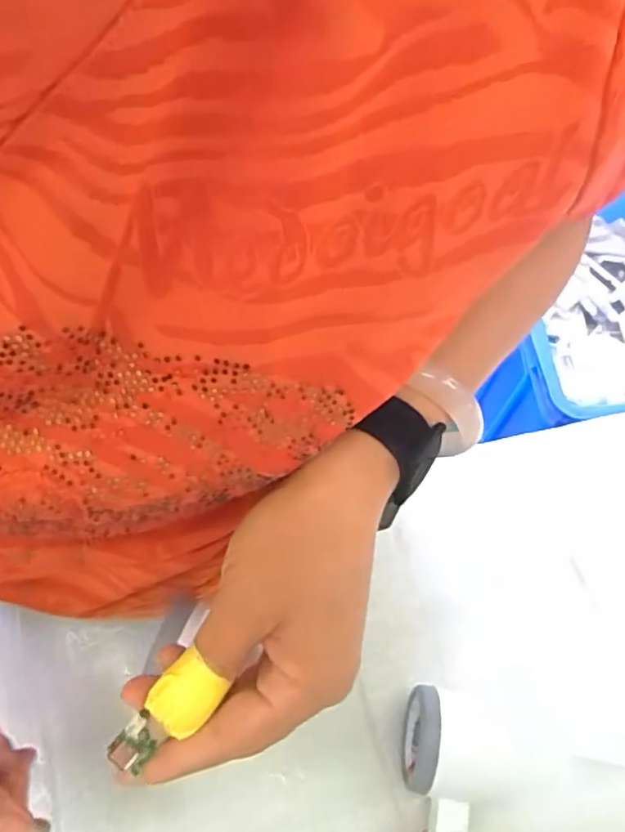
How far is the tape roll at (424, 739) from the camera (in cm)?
36.8
